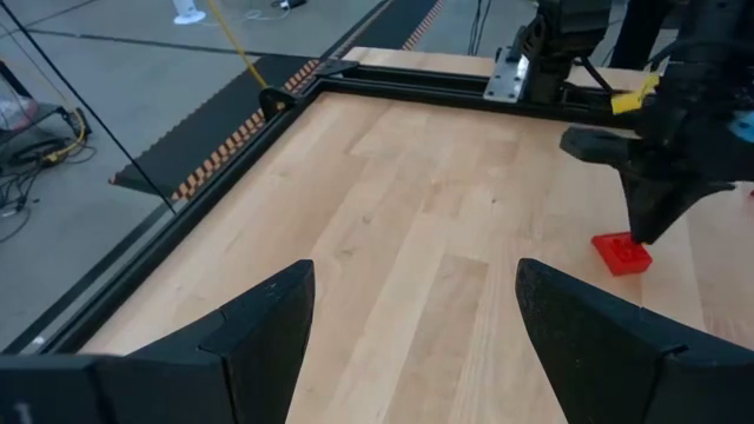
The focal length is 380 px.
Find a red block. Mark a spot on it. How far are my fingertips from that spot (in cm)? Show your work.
Where the fingertips would meet: pixel (415, 282), depth: about 11.0 cm
Red block: pixel (627, 258), depth: about 36.2 cm
Ahead = object depth - fingertip depth = 36.2 - 11.0 = 25.2 cm
Right of the fingertips: about 22.7 cm
Down from the fingertips: about 2.2 cm
Total distance = sqrt(ahead^2 + right^2 + down^2) = sqrt(25.2^2 + 22.7^2 + 2.2^2) = 34.0 cm
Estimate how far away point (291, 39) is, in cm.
305.6
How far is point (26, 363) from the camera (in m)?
0.036
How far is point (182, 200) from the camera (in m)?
1.795
